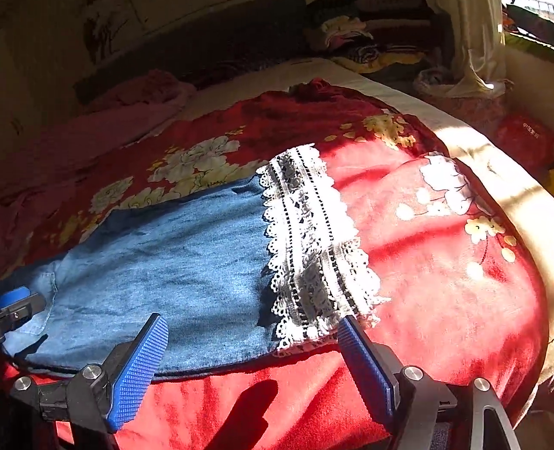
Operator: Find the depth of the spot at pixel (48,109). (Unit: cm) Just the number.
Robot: 182.4
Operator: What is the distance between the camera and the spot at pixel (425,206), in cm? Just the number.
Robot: 21.6
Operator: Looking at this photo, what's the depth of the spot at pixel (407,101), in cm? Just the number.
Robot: 50.4
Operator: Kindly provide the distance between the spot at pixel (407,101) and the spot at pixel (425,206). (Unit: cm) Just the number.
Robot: 42.4
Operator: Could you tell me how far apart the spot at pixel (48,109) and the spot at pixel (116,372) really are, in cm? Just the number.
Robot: 320.9
